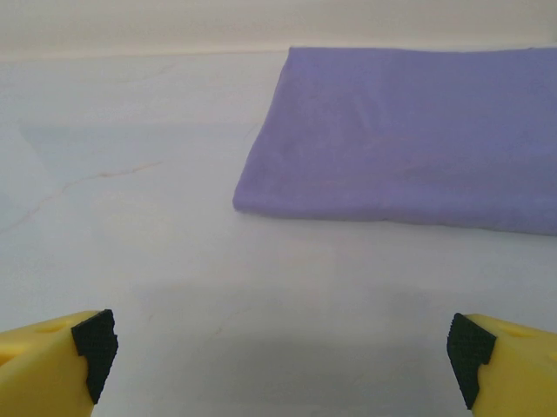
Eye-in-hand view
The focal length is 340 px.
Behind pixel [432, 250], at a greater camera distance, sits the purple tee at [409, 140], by 2 inches.
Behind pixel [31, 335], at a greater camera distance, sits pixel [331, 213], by 5 inches.
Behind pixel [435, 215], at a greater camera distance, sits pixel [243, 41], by 9 inches.
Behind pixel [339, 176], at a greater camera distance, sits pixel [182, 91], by 5 inches.
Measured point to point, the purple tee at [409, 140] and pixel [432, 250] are 4 inches apart.
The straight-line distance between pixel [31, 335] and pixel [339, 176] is 7 inches.
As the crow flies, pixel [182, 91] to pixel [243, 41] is 5 inches.
